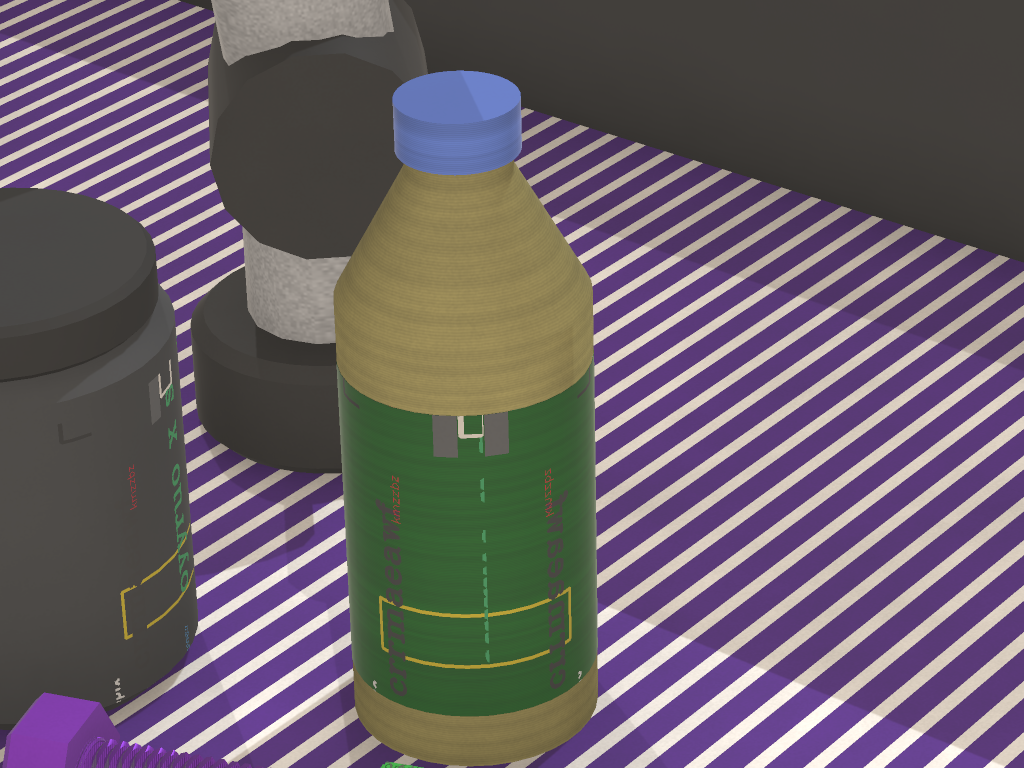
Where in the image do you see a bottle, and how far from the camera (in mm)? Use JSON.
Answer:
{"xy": [468, 444], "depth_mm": 832}

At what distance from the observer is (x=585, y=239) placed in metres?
1.129

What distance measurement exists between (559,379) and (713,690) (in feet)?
0.371

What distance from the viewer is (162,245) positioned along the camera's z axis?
3.713ft

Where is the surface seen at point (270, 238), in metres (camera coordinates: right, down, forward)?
(-0.066, -0.040, 0.969)

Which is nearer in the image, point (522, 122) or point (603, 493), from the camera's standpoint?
point (603, 493)

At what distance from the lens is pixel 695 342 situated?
1.067 m

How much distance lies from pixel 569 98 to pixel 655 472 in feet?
0.801

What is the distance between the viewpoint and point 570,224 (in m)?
1.138

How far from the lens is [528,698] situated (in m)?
0.870

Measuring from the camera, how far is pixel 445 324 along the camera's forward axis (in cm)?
82.0

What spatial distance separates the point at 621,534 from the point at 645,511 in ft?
0.045

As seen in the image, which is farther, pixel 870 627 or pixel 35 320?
pixel 870 627

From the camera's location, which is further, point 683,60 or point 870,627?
point 683,60

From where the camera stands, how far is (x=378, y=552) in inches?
33.73

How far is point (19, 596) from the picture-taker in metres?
0.869

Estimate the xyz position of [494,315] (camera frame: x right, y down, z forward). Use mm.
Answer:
(-4, -16, 821)

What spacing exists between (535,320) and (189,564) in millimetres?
138
